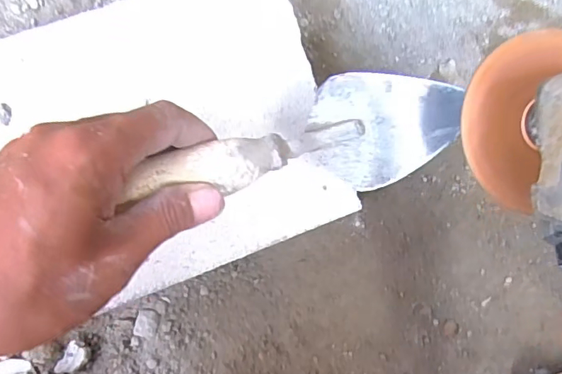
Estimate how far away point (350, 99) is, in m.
0.26
